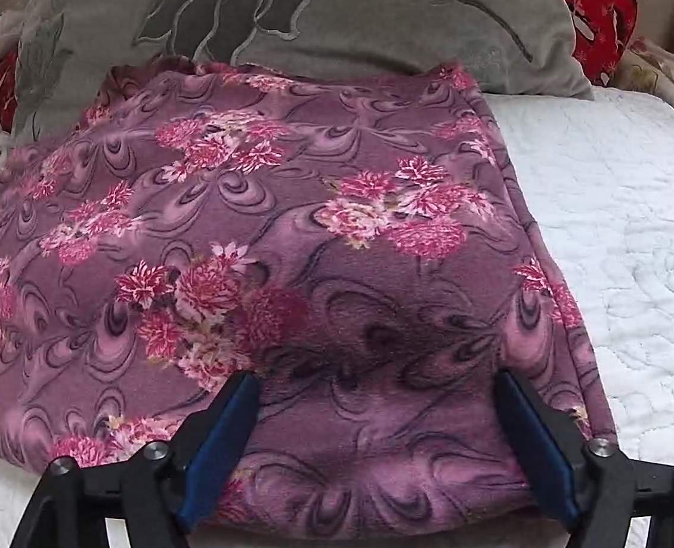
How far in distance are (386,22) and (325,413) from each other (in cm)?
24.7

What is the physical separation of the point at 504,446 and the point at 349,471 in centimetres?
4.3

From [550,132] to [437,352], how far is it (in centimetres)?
20.0

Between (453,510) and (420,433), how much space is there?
0.078 ft

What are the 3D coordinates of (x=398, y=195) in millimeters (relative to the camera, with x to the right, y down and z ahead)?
(23, -30, 138)

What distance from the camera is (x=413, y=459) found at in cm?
8.8

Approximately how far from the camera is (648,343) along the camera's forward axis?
107mm

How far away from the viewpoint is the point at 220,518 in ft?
0.28

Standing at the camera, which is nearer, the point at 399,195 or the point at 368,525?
the point at 368,525

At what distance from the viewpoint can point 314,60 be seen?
0.763ft

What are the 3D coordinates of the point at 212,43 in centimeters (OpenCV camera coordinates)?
(-10.0, -17.5, 23.0)

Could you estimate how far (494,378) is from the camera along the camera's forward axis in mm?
95

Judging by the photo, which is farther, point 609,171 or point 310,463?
point 609,171

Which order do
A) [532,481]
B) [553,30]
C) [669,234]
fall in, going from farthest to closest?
[553,30] → [669,234] → [532,481]

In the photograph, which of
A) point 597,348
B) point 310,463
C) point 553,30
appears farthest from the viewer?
point 553,30

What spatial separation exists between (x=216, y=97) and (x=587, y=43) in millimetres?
392

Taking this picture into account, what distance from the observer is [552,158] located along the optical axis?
190 mm

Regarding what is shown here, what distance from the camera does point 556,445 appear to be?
0.06m

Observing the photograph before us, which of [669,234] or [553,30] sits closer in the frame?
[669,234]

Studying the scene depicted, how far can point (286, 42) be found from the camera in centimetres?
22.7

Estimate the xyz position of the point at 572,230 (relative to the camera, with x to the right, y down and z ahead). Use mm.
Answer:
(114, -22, 152)

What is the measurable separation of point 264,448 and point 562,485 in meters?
0.08

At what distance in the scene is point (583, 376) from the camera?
9.1 centimetres
